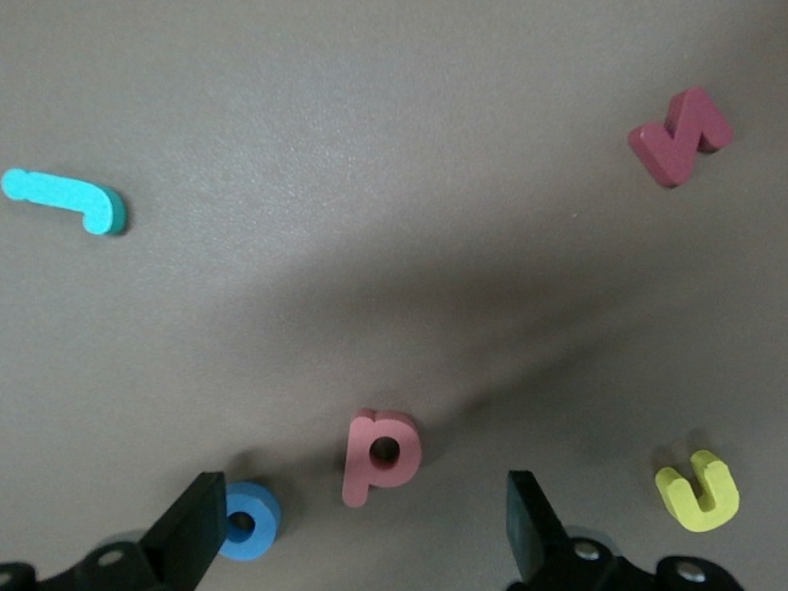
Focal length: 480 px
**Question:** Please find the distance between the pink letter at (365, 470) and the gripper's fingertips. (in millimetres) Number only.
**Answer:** 6

